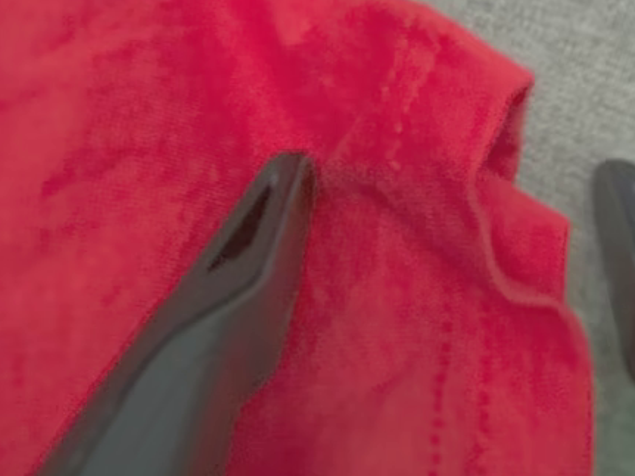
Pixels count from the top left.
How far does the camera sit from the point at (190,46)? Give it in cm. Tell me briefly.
The point at (190,46) sits 11 cm from the camera.

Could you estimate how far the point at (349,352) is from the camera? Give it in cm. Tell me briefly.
The point at (349,352) lies at roughly 10 cm from the camera.

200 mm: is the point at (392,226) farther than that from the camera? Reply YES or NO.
NO

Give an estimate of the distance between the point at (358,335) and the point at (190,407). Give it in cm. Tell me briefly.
Measured point to point, the point at (358,335) and the point at (190,407) are 3 cm apart.

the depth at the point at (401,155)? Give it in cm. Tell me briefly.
The depth of the point at (401,155) is 10 cm.

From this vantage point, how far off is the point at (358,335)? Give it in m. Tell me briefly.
The range from the camera to the point at (358,335) is 0.10 m.

